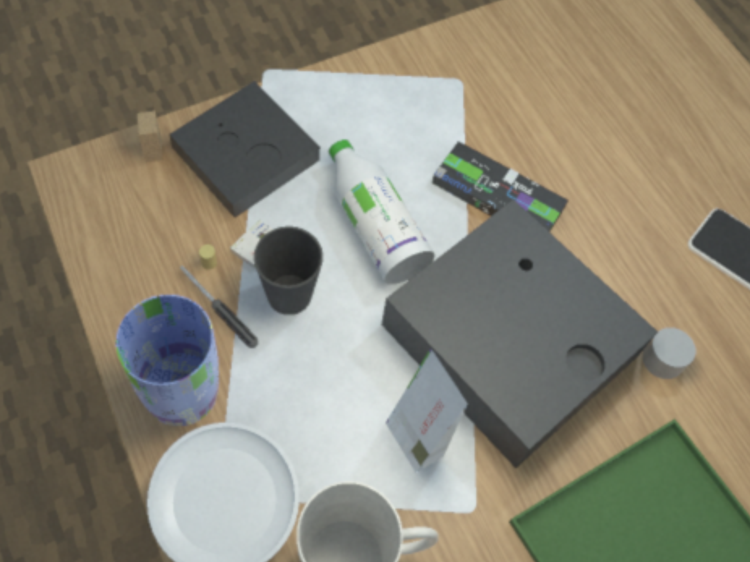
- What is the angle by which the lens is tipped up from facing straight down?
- 26°
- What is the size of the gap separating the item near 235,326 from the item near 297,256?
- 38 mm
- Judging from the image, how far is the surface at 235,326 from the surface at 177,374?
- 84 mm
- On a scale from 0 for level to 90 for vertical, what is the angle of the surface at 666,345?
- 0°
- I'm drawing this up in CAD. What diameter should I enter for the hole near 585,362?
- 41 mm
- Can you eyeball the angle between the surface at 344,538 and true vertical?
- 90°
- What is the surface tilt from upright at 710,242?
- 90°
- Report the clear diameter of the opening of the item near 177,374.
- 92 mm
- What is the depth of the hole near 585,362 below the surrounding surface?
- 12 mm
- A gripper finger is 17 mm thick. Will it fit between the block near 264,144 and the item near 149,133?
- no
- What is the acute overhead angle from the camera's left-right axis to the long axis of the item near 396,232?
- 63°
